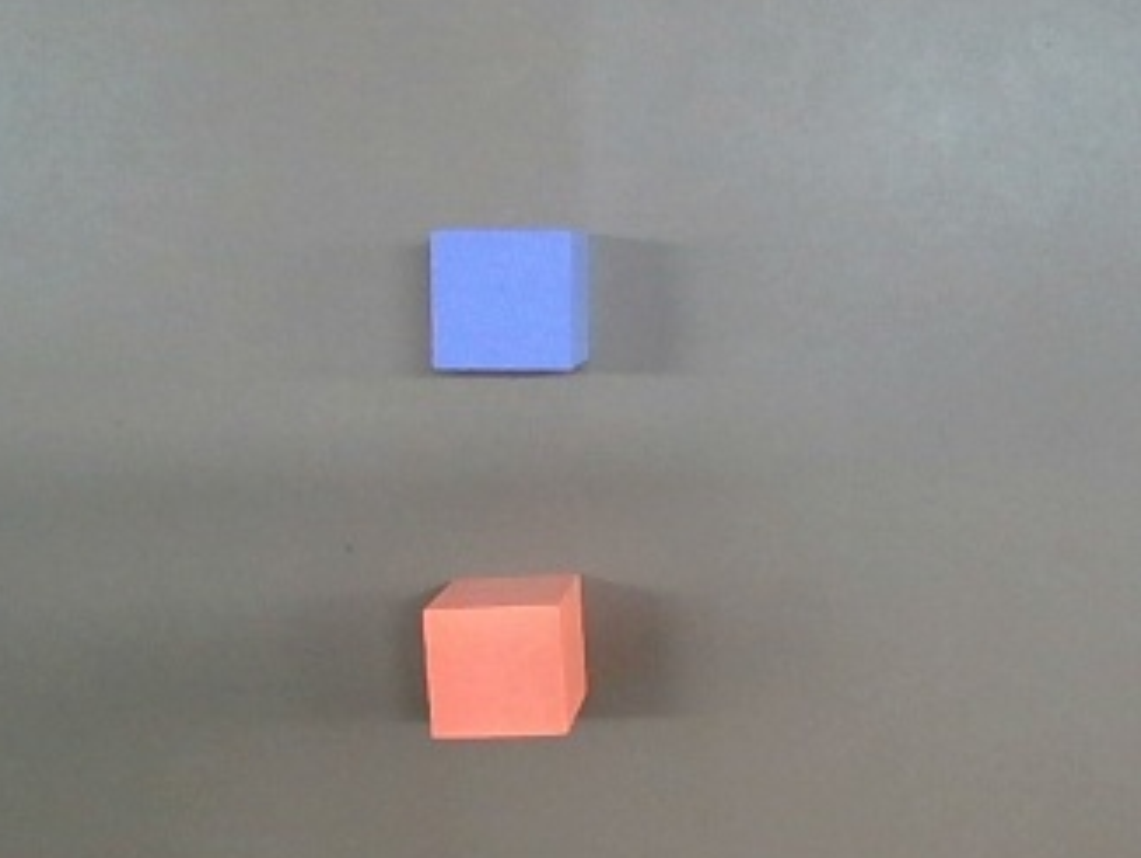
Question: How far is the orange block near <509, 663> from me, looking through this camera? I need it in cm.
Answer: 60.7 cm

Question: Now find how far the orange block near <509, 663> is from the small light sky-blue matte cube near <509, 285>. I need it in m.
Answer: 0.169 m

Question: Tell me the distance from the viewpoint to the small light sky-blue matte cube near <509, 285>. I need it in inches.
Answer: 22.9 in

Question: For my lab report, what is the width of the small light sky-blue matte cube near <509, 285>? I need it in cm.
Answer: 6.6 cm

